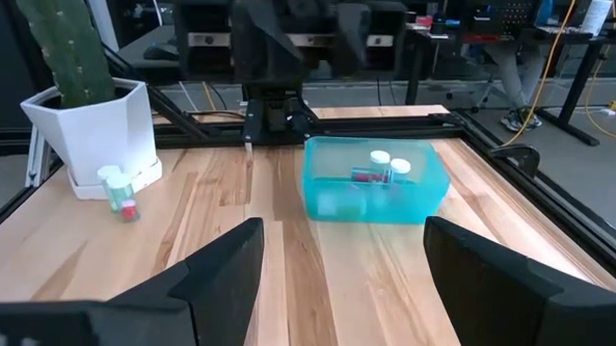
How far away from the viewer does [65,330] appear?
3.6 centimetres

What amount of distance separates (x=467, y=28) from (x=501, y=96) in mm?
1538

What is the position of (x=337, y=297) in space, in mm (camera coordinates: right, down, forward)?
(29, 124, 333)

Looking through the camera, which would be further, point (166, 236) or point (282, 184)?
point (282, 184)

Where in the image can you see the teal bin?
[372,180]

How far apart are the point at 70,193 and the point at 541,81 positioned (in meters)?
3.27

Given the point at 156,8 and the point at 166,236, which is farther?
the point at 156,8

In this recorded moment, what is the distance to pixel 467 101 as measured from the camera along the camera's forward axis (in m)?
3.27

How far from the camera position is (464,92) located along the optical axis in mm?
3418

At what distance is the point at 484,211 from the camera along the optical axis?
451 millimetres

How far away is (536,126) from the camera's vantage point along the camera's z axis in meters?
2.78

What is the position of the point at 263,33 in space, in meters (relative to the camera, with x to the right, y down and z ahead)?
(-0.032, -0.100, 0.241)

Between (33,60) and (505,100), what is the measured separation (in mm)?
3635

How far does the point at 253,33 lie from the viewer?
0.24m

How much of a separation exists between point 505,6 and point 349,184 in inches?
86.34

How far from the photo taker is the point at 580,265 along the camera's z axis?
367 millimetres

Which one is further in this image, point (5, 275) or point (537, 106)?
point (537, 106)

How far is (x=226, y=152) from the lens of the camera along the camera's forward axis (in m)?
0.59
